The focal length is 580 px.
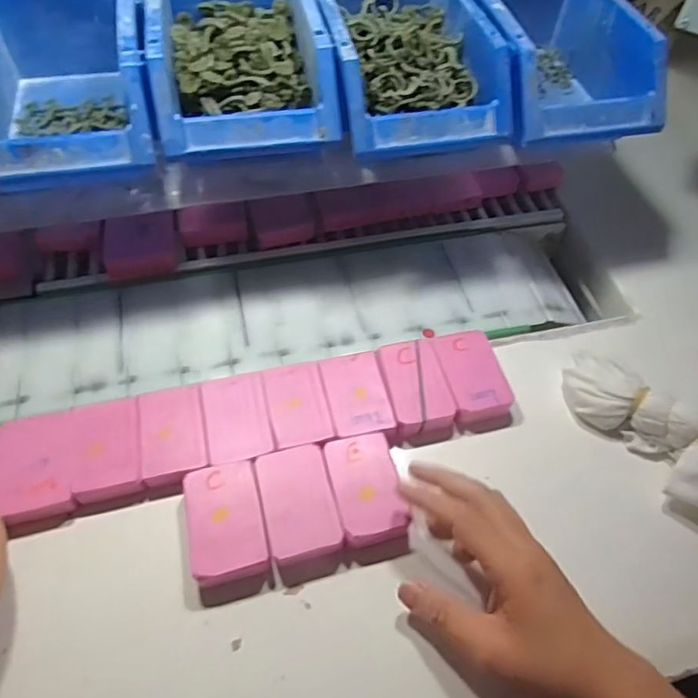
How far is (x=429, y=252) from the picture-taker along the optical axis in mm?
522

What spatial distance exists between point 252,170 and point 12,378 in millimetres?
236

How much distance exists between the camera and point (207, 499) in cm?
37.6

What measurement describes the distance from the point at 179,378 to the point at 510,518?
258 mm

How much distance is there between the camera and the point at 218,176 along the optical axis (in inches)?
17.04

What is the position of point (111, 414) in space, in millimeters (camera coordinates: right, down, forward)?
(-166, 45, 416)

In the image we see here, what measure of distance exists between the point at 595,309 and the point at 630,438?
14.6 centimetres

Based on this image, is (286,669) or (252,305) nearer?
(286,669)

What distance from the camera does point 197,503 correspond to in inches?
14.77

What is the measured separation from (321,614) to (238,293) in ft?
0.863

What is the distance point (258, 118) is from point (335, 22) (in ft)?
0.307

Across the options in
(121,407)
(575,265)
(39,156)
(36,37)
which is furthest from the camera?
(575,265)

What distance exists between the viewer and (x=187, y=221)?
524 millimetres

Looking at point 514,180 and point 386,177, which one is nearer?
point 386,177

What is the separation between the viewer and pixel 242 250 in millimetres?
539

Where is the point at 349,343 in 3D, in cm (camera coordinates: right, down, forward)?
(0.1, -0.5, 46.8)

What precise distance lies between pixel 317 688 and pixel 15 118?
18.13 inches

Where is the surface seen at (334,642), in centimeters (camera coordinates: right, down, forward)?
(-0.8, 17.6, 35.1)

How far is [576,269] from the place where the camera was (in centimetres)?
55.9

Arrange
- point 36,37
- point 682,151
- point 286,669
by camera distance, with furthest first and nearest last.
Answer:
1. point 682,151
2. point 36,37
3. point 286,669

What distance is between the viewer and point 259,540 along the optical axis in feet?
1.193

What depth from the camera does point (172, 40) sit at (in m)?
0.439

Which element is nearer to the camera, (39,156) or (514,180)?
(39,156)
